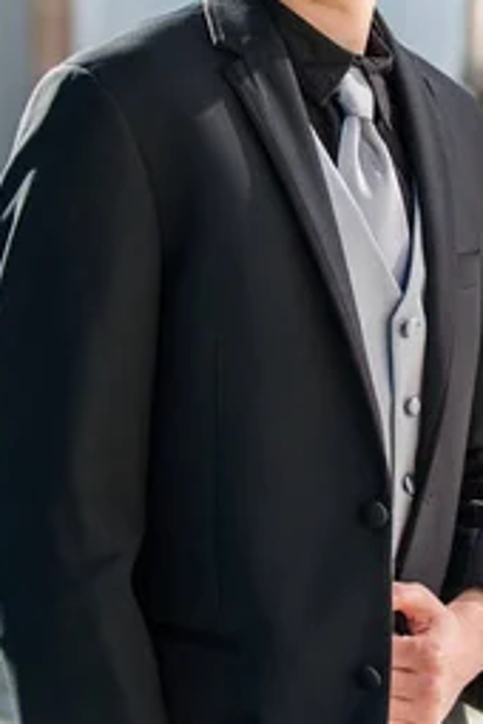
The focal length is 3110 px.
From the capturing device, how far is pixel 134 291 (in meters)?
2.22

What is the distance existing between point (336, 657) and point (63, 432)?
0.86 feet

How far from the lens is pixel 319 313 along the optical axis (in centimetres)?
227

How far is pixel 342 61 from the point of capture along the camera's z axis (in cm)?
239

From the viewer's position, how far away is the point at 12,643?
2.22m

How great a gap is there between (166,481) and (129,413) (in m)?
0.07

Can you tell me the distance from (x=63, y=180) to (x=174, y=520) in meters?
0.26

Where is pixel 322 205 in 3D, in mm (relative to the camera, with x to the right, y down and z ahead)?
(60, -115, 2286)

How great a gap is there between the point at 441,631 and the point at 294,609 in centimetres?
14

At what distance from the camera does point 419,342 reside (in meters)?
2.36

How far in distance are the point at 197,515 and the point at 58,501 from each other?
12cm

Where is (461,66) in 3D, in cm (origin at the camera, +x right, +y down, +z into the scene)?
(63, -85, 894)

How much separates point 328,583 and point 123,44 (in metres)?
0.43

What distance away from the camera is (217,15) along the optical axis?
2.36 metres

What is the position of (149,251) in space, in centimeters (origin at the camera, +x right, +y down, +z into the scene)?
(-7, -8, 223)

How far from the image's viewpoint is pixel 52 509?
2.20 meters

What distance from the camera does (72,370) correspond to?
220 centimetres

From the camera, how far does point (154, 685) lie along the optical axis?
2.23 metres
